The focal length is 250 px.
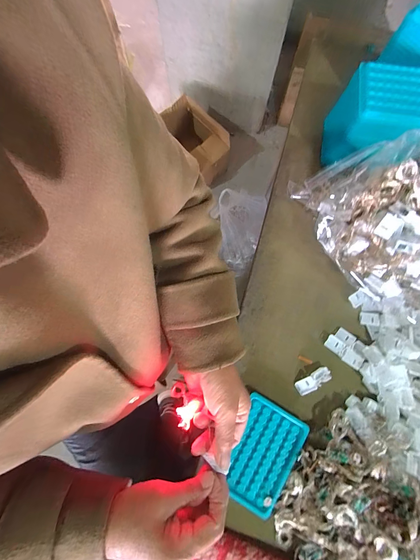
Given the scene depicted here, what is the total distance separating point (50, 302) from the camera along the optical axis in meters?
0.175

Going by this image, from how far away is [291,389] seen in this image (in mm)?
377

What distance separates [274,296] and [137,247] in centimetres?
27.9

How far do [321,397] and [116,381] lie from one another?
0.303 metres

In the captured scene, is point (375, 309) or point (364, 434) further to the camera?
point (375, 309)

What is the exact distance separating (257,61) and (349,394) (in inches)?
43.44

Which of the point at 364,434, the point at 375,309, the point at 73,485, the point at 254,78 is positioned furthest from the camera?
the point at 254,78

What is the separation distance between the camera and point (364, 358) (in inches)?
14.75

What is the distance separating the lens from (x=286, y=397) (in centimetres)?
37.3

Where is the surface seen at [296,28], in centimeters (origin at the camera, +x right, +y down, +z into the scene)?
(42.4, -122.4, 123.0)

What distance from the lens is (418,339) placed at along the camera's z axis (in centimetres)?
36.4

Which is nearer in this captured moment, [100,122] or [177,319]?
[100,122]

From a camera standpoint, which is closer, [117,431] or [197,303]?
[197,303]

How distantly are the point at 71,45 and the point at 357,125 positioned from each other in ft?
1.289

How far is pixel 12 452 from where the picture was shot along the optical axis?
21.6 cm

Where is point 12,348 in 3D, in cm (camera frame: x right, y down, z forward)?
(-11.9, 4.1, 15.3)

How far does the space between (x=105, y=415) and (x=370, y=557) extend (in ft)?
1.167

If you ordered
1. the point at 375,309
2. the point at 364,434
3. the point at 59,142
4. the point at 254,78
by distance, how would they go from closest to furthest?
the point at 59,142 → the point at 364,434 → the point at 375,309 → the point at 254,78

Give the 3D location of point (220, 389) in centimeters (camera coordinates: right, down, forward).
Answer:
(1.1, 11.6, 26.7)

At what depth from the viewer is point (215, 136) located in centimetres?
107.2

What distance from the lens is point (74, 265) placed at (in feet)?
0.598

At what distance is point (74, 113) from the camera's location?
4.98 inches

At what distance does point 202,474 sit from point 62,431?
0.151 m
